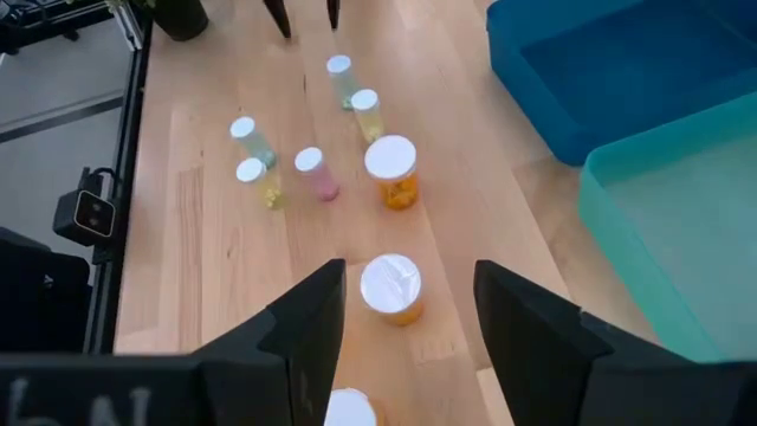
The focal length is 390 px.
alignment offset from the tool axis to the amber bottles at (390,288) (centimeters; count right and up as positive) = [-0.2, -9.5]
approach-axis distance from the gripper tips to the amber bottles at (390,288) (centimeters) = 15.0
